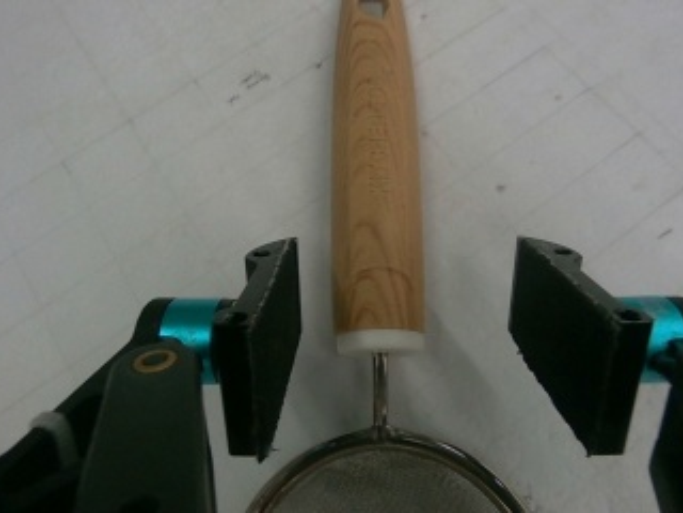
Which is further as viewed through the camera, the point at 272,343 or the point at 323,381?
the point at 323,381

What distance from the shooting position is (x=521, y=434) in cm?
11.0

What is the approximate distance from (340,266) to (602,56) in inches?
4.25

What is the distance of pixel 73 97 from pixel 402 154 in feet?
0.370

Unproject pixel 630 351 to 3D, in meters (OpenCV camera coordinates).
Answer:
(0.041, 0.013, 0.063)

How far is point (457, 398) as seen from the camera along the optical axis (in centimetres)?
11.4

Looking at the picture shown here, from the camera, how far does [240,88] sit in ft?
0.486

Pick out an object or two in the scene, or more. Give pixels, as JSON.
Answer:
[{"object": "wire mesh bowl", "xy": [387, 484]}]

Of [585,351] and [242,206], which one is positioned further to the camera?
[242,206]

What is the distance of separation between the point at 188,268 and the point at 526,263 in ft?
0.296

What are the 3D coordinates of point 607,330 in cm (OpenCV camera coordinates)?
(3.8, 1.1, 6.4)

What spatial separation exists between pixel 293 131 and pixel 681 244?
11.3cm

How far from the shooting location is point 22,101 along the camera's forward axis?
6.13 inches

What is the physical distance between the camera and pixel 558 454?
0.108 metres

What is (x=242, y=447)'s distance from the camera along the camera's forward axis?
0.069 meters

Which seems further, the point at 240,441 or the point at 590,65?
the point at 590,65

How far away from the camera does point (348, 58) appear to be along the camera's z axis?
13.2cm

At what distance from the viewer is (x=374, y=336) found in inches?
3.94
